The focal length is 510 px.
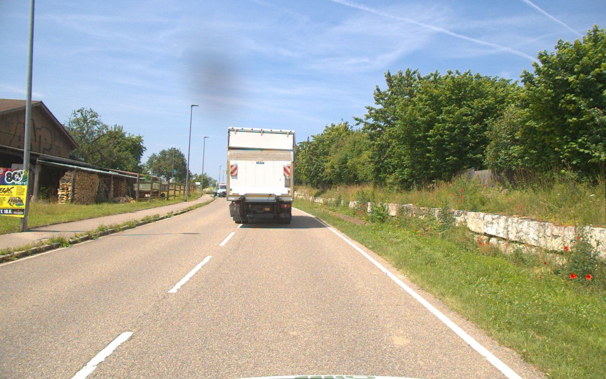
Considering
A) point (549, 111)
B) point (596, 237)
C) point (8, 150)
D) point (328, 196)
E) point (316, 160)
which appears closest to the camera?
point (596, 237)

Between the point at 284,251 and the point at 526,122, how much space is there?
7.37 metres

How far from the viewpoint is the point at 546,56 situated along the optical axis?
41.2ft

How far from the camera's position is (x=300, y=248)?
1309 cm

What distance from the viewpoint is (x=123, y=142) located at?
214 ft

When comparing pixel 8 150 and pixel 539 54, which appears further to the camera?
pixel 8 150

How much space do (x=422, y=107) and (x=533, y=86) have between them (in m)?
10.6

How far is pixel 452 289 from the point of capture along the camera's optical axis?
751cm

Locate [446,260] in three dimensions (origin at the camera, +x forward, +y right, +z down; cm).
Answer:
(1110, 301, 154)

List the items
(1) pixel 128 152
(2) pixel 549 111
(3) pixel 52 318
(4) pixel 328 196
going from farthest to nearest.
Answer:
(1) pixel 128 152 → (4) pixel 328 196 → (2) pixel 549 111 → (3) pixel 52 318

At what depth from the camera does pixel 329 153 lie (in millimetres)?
52748

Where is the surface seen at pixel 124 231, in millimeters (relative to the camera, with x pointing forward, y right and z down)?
(16865, -6071, 1407)

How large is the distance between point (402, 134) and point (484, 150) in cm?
431

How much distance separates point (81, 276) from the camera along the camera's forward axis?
27.6 feet

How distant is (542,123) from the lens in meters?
12.6

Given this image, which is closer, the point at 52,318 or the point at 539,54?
the point at 52,318

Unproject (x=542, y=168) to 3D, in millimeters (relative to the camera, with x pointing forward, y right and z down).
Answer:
(13563, 6247, -456)

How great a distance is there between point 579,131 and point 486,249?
361 cm

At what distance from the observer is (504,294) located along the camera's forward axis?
23.5ft

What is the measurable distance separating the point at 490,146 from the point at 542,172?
3.96 meters

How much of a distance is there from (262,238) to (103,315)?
9.19 m

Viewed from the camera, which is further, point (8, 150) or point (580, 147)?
point (8, 150)

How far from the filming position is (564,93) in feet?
43.0
